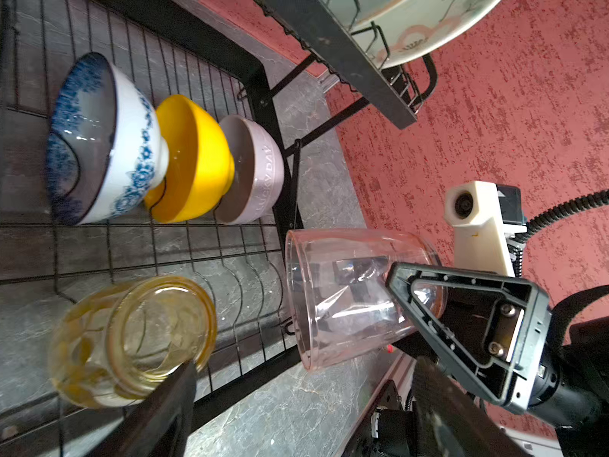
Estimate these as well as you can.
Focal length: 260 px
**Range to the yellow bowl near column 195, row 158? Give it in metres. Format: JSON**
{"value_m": 0.208}

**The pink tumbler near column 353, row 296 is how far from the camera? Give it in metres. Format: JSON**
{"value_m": 0.140}

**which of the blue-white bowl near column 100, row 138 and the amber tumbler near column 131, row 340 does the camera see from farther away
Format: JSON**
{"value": "blue-white bowl"}

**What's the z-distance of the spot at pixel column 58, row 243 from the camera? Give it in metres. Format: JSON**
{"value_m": 0.214}

